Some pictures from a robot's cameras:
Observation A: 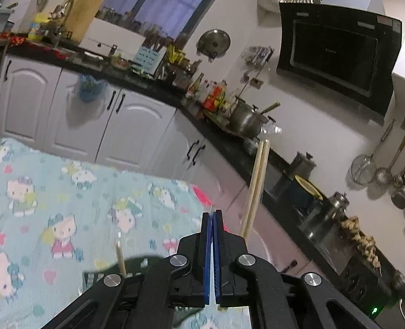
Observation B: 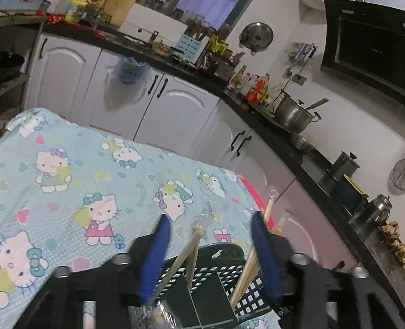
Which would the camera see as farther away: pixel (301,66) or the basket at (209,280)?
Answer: pixel (301,66)
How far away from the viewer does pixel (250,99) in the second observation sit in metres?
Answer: 1.529
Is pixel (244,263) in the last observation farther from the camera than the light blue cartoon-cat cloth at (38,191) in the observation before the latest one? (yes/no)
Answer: No
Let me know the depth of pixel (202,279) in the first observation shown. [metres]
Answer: 0.071
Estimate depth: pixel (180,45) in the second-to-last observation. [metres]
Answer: 1.646
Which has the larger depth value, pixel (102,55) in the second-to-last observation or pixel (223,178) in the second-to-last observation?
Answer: pixel (102,55) in the second-to-last observation
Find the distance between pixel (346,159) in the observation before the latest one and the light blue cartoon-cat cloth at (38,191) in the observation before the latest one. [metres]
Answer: 1.329
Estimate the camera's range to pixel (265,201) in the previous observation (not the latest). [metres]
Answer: 0.693
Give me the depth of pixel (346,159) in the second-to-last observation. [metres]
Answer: 0.966
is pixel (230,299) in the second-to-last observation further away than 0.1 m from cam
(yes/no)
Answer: No
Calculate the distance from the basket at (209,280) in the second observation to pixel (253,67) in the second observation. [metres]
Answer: 1.919
